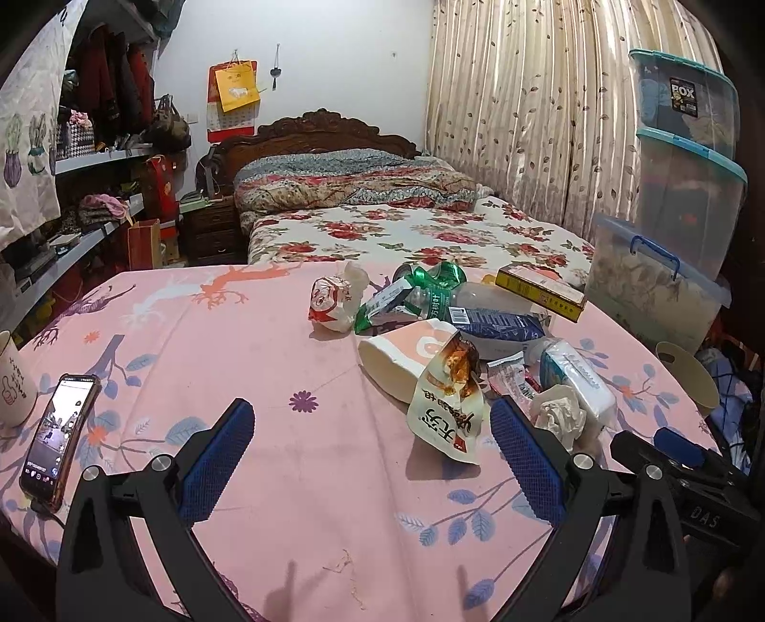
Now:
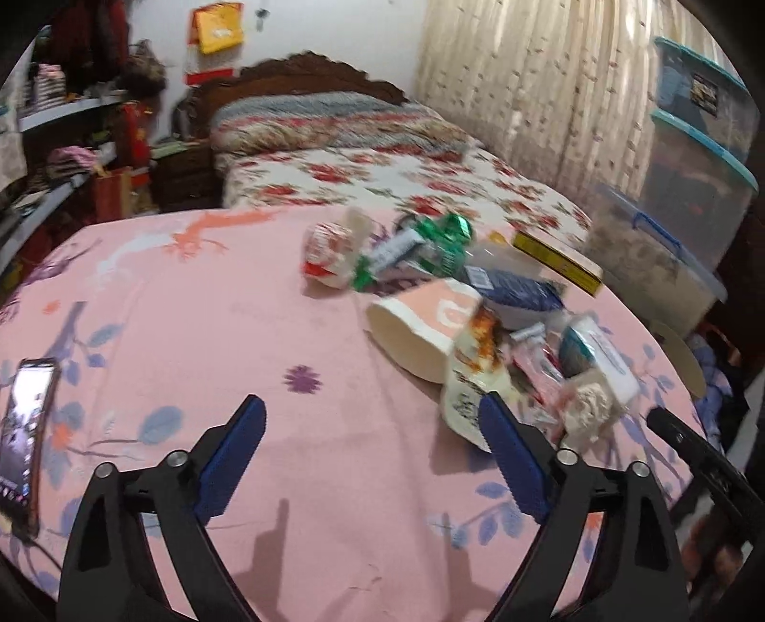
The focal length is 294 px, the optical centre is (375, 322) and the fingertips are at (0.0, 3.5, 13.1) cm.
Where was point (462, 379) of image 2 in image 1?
[432, 398]
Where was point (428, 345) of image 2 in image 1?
[405, 372]
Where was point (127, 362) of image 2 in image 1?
[160, 384]
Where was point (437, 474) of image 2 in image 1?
[411, 480]
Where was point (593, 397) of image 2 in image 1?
[558, 409]
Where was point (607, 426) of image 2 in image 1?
[588, 437]
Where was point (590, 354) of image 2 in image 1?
[563, 373]
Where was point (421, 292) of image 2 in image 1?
[406, 330]
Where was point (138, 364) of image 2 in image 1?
[169, 385]
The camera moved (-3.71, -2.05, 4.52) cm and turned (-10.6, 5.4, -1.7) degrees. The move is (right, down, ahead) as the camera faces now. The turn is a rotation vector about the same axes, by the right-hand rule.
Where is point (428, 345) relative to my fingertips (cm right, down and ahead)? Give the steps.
Match in image 1: (405, 372)
Lens distortion: small
Corrected for the turn = (405, 372) rotated by (10.6, -5.4, 1.7) degrees = (376, 317)
Parallax in x = 376 - 428 = -52 px
Pixels from centre = 376 - 375 = 1 px
Depth = (focal length * move right - pixels from centre * move ahead) / parallax = (294 * (-3.71) - 1 * 4.52) / (-52) = (-1090.74 - 4.52) / (-52) = -1095.26 / (-52) = 21.1 cm
Right of the camera = (x - centre x) * depth / focal length = (428 - 375) * 21.1 / 294 = 3.8 cm
Down from the camera = (y - centre y) * depth / focal length = (345 - 322) * 21.1 / 294 = 1.7 cm
Offset = (right, down, depth) - fingertips = (3.8, 1.7, 21.1) - (0.0, 3.5, 13.1) = (3.8, -1.8, 8.0) cm
Is that point where the fingertips would close? no
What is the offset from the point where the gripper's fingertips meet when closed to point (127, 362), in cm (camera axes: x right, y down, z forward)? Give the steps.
Match in image 1: (160, 384)
Lens distortion: too large to triangulate
Depth ~ 18.8 cm
Right of the camera ~ -21.9 cm
Down from the camera ~ 3.6 cm
Offset = (right, down, depth) - fingertips = (-21.9, 3.6, 18.8) - (0.0, 3.5, 13.1) = (-21.9, 0.1, 5.7) cm
Is that point where the fingertips would close? no
